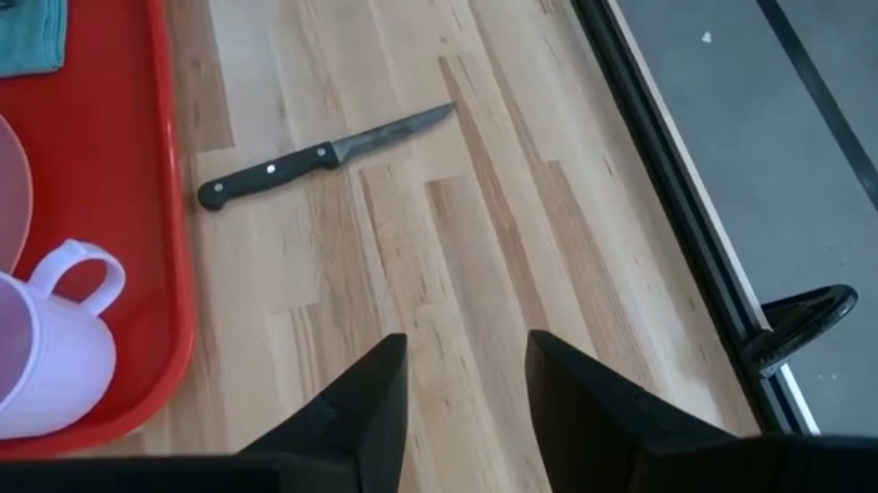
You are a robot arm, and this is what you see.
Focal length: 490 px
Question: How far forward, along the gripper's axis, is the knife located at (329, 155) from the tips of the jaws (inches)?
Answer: 10.9

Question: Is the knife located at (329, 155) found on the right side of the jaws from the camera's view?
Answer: no

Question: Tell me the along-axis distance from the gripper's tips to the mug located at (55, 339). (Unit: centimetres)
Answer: 12.2

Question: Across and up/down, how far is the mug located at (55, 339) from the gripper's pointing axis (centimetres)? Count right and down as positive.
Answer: [-19.7, 6.4]

